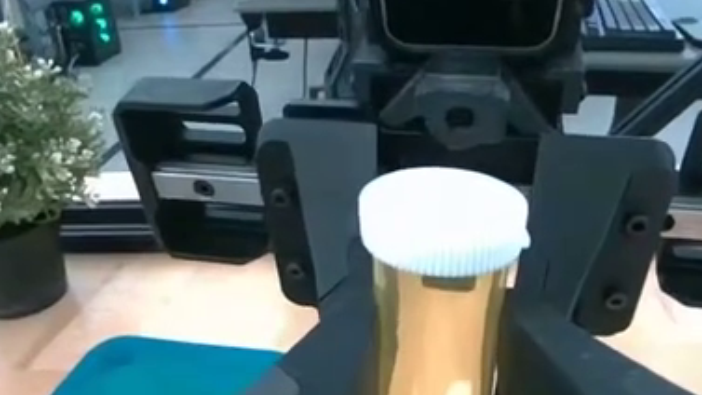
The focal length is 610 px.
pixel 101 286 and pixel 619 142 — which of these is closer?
pixel 619 142

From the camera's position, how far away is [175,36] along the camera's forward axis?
457.0 cm

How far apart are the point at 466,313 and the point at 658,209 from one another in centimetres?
6.6

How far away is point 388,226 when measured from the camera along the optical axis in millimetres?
87

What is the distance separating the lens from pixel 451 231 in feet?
0.278

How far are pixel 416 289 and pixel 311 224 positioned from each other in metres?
0.051

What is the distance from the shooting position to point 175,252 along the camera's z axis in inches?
7.39

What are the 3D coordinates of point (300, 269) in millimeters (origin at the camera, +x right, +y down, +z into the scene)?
(-13, 19, 158)

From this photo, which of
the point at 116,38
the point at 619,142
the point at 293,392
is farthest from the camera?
the point at 116,38

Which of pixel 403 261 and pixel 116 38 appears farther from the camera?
pixel 116 38

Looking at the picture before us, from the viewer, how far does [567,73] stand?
0.149 meters

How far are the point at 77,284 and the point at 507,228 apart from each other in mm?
521

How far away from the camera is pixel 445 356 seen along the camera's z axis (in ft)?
0.294

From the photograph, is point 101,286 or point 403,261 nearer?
point 403,261

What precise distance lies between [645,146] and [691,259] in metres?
0.059

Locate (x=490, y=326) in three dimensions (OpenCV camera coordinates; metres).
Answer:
(0.021, 0.020, 0.091)

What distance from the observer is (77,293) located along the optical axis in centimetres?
52.1

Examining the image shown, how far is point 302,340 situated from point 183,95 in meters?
0.092

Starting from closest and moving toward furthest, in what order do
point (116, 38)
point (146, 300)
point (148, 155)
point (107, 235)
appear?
1. point (148, 155)
2. point (146, 300)
3. point (107, 235)
4. point (116, 38)

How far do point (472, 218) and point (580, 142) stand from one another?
52 mm

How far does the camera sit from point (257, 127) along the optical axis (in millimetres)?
165

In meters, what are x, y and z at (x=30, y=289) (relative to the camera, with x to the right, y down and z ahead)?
(-0.252, 0.073, 0.486)

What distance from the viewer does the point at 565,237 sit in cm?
12.2
